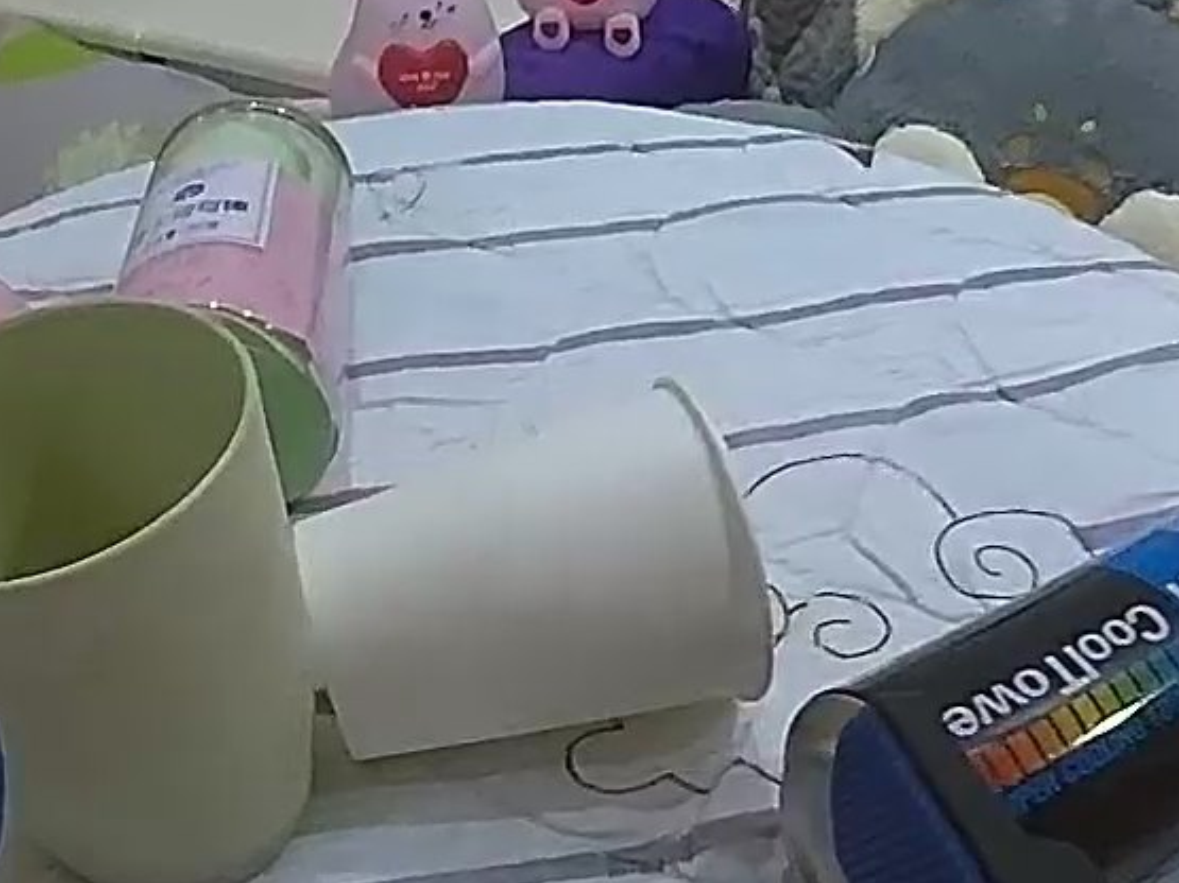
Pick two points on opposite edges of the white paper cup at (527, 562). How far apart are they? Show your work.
Real size ≈ 6.0 cm
Opposite edges: (507, 441), (556, 728)
Apparent size = √((556 - 507)² + (728 - 441)²) = 291 px
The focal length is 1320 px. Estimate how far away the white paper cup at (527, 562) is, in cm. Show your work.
Depth = focal length · real size / apparent size = 1320 · 6.0 / 291 = 27.2 cm
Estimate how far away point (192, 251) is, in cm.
34.3
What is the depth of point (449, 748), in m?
0.281
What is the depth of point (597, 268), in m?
0.448
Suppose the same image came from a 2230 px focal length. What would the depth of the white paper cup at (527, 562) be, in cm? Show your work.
Depth = focal length · real size / apparent size = 2230 · 6.0 / 291 = 46.0 cm
